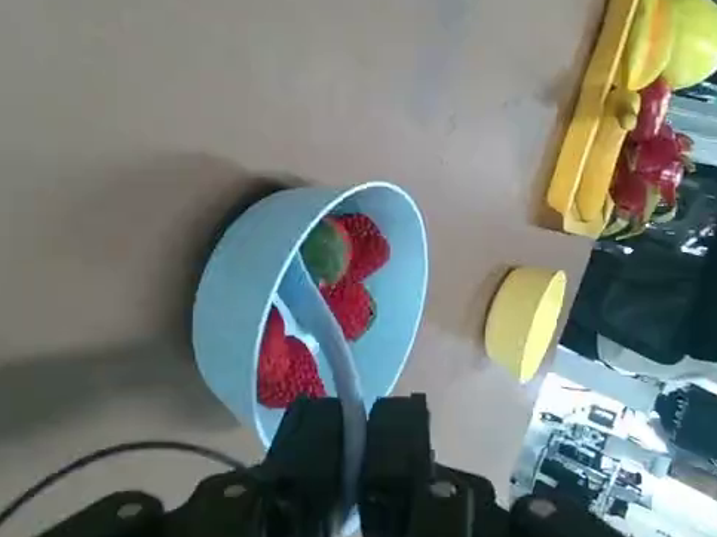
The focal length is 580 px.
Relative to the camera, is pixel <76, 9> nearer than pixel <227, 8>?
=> yes
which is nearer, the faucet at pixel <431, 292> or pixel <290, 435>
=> This photo doesn't show any faucet.
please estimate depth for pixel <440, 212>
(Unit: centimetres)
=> 39.3 cm
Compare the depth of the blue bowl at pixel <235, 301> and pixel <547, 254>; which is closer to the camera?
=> the blue bowl at pixel <235, 301>
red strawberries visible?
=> yes
